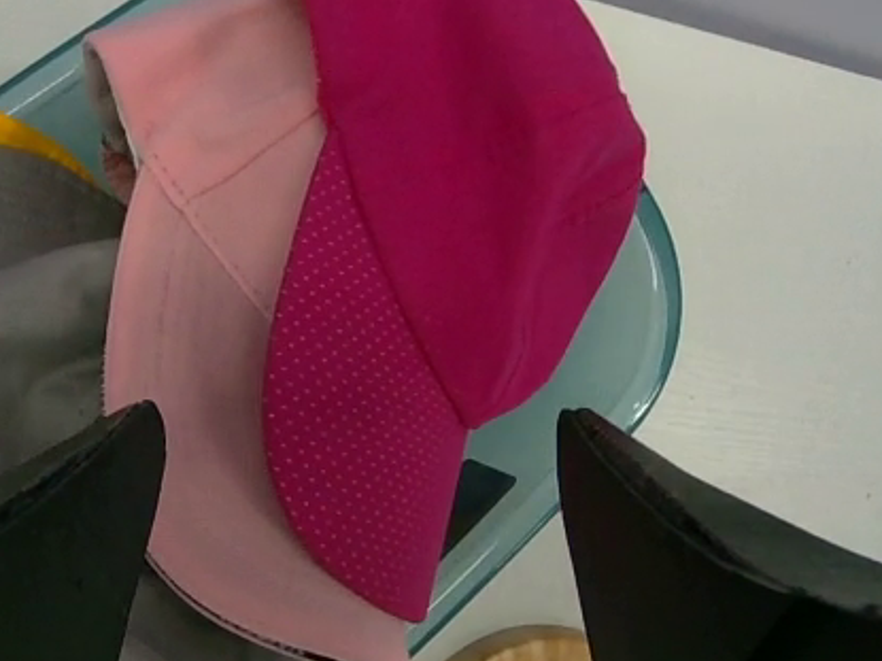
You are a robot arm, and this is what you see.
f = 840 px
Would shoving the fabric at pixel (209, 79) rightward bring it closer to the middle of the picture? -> yes
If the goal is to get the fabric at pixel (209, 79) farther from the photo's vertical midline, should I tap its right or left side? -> right
